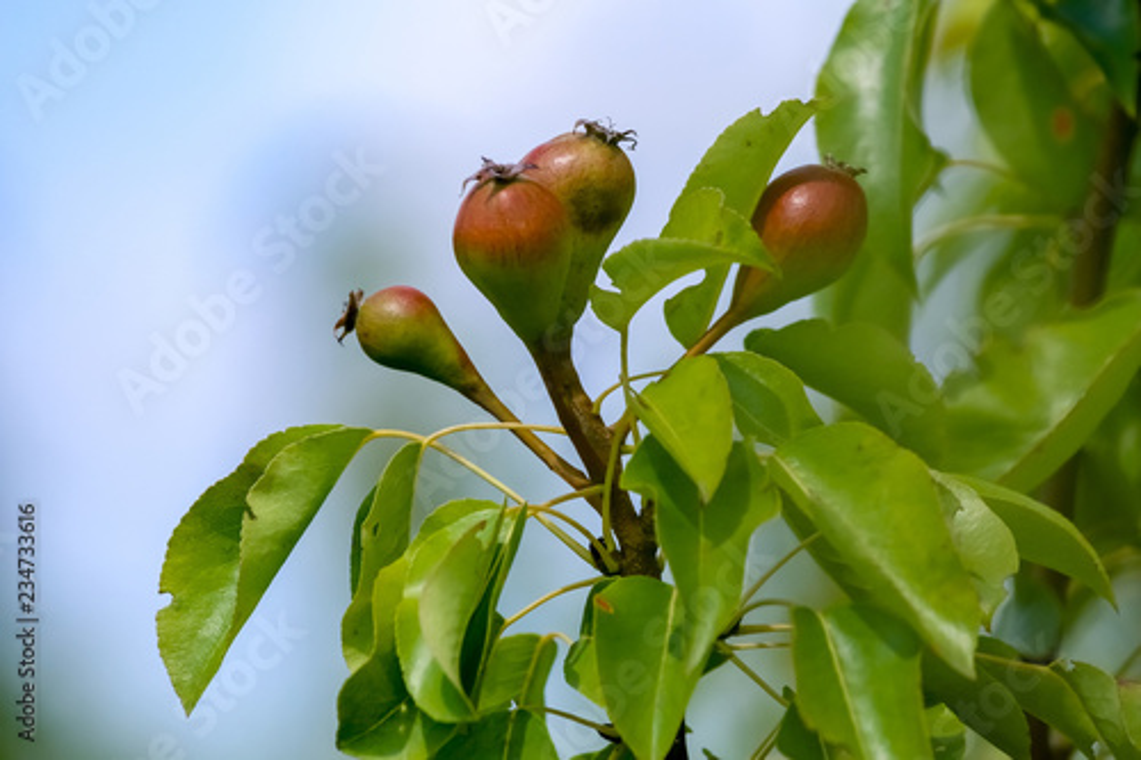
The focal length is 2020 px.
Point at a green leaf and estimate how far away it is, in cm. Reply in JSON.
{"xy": [227, 562], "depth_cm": 32.9}
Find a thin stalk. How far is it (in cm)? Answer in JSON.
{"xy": [450, 455], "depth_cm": 33.2}
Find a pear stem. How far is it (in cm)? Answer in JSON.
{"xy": [596, 455], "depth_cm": 31.8}
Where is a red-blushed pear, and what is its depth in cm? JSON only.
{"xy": [587, 199], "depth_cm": 31.4}
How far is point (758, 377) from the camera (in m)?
0.311
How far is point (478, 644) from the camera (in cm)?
31.1
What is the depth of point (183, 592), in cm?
32.4
